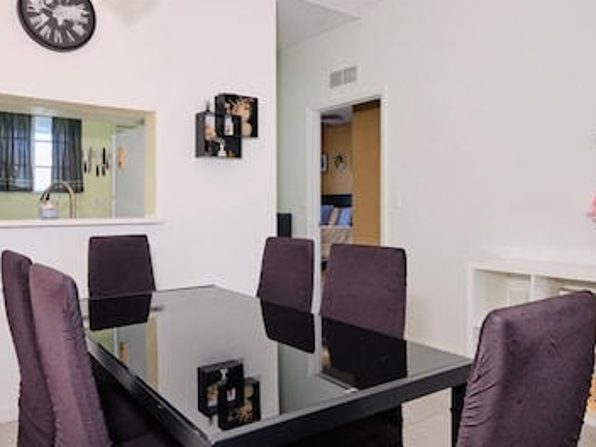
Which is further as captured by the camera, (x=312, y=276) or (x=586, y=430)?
(x=586, y=430)

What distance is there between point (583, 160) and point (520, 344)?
2.76 meters

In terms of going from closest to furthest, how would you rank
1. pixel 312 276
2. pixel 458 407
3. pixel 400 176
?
pixel 458 407 < pixel 312 276 < pixel 400 176

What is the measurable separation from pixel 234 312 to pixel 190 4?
2245 mm

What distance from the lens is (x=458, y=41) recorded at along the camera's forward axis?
12.0ft

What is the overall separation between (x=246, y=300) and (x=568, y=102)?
7.79 ft

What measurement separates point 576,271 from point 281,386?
230 cm

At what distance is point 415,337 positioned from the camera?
4176mm

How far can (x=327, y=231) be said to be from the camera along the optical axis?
7132 mm

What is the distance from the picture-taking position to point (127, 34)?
2.87 m

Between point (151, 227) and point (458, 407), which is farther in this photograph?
point (151, 227)

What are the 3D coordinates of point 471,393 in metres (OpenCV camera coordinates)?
(0.25, 0.25, 0.78)

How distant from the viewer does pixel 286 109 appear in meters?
5.21

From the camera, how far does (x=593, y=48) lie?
118 inches

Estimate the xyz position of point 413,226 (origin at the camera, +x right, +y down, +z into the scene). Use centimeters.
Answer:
(92, 1, 407)

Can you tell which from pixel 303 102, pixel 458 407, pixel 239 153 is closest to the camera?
pixel 458 407

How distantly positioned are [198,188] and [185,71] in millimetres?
791

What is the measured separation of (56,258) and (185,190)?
35.6 inches

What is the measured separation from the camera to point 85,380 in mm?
917

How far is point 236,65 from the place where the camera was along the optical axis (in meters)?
3.40

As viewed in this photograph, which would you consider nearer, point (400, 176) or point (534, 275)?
point (534, 275)

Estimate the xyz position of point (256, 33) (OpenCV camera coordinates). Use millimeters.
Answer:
(-314, -1416, 3493)

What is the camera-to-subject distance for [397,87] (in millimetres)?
4108
